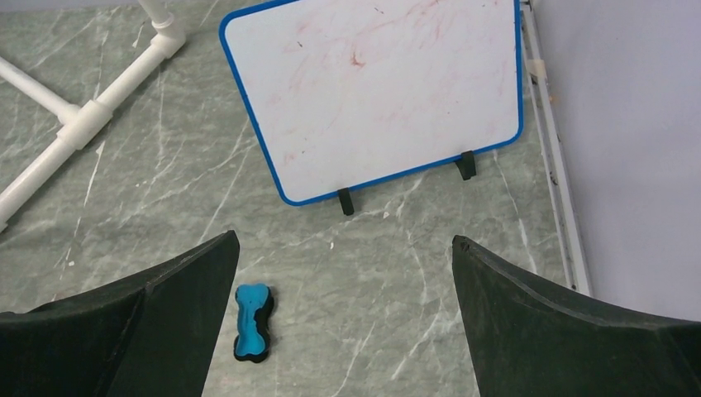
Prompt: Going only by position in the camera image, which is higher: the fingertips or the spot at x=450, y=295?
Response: In the camera image, the fingertips appear higher than the spot at x=450, y=295.

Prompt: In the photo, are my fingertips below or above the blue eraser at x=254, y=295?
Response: In the photo, the fingertips are above the blue eraser at x=254, y=295.

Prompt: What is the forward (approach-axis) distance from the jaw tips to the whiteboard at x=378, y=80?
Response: 25.6 cm or so.

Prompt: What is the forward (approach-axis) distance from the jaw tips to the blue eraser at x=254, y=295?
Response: 8.8 cm or so.

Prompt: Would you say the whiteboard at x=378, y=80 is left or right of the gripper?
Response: Right for the whiteboard at x=378, y=80.

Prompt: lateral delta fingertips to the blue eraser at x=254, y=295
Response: Something like 10.7 cm left.

